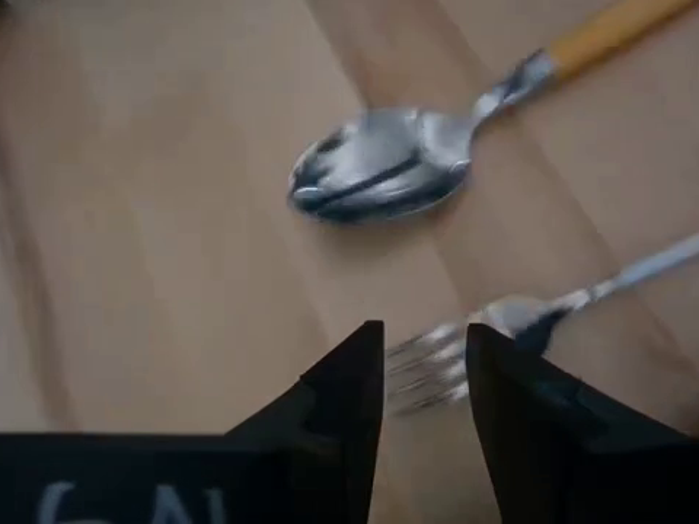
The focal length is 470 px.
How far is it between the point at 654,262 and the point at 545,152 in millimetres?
51

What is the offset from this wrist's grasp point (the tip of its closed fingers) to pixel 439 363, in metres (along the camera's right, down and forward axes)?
(0.008, 0.011, 0.035)

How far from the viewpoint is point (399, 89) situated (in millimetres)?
178

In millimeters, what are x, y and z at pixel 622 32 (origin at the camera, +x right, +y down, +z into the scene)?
(95, -80, 156)

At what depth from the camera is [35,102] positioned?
210 millimetres

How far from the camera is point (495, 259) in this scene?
0.150 m

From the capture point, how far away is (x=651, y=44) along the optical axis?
164mm

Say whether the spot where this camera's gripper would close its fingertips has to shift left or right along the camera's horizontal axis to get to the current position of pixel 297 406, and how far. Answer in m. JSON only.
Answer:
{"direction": "left", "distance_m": 0.027}

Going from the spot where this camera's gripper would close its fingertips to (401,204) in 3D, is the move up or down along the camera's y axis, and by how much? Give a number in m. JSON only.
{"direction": "up", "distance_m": 0.038}

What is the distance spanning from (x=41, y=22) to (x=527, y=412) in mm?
261

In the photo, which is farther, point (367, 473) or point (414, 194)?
point (414, 194)

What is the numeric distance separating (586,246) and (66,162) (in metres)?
0.197

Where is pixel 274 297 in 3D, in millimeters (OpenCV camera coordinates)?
(-25, 12, 161)

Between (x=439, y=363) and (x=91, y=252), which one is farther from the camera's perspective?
(x=91, y=252)

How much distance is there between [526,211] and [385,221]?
0.047 metres

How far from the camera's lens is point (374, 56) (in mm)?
185

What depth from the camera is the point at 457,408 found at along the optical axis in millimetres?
138

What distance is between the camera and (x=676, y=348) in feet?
0.427

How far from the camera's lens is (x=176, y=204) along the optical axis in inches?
7.09

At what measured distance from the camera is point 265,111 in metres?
0.186

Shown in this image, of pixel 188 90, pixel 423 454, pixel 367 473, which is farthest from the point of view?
pixel 188 90

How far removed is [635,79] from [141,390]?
20.2cm

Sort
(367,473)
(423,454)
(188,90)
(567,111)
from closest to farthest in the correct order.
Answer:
1. (367,473)
2. (423,454)
3. (567,111)
4. (188,90)

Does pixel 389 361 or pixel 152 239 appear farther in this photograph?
pixel 152 239

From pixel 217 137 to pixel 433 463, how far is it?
14.0 centimetres

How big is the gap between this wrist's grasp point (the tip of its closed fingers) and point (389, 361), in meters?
0.040

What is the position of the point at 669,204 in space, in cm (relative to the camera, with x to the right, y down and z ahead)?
(10.4, -1.9, 14.4)
